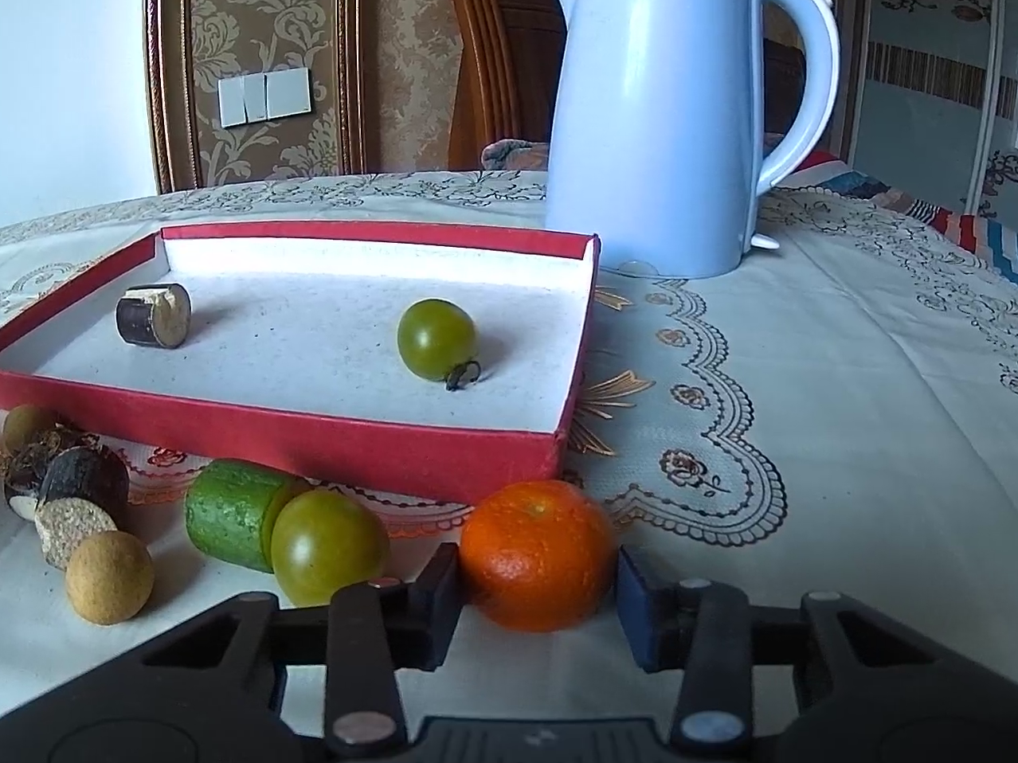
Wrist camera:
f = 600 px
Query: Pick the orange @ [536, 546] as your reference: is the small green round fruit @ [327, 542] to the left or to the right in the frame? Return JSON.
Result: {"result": "left"}
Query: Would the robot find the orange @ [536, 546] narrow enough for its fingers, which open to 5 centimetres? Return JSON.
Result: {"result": true}
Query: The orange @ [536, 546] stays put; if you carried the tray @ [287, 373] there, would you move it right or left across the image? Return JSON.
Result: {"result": "right"}
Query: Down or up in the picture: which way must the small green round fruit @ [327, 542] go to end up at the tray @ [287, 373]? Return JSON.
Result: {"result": "up"}
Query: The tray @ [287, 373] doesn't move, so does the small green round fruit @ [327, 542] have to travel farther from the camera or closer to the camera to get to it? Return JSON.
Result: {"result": "farther"}
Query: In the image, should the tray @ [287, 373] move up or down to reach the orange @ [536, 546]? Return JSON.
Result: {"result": "down"}
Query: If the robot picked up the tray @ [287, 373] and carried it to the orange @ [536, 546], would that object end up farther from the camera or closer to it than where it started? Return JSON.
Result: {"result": "closer"}
